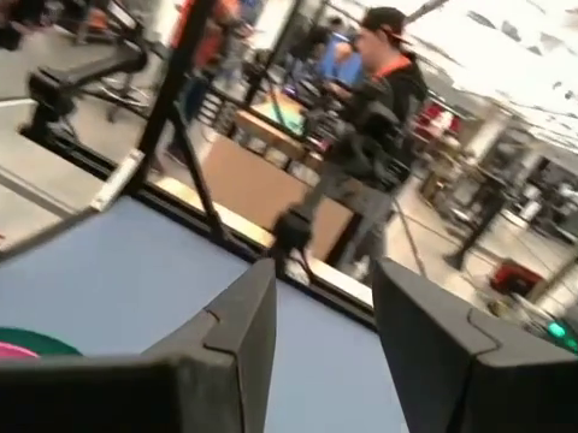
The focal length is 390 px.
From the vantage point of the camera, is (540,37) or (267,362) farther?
(540,37)

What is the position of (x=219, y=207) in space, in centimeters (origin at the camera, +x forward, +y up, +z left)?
(106.2, 2.4, 18.8)

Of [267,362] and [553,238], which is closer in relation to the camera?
[267,362]

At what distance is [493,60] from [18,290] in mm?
5613

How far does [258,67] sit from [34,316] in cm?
289.8

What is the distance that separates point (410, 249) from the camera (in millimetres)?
4662

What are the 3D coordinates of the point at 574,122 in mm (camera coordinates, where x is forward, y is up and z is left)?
(4724, 1134, -3432)

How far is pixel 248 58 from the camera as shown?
3.26m

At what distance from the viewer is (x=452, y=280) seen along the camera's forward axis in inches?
177.64

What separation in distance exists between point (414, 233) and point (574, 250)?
1.71m

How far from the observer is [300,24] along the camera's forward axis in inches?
118.81

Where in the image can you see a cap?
(384, 18)

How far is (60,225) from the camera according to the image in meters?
0.71

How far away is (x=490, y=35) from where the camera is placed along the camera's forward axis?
480.5 cm

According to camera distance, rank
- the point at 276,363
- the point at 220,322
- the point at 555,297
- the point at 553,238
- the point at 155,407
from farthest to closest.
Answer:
the point at 553,238 > the point at 555,297 > the point at 276,363 > the point at 220,322 > the point at 155,407

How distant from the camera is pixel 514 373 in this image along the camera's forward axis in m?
0.05

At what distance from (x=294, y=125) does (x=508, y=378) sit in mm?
2585

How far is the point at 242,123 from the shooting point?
7.984 feet
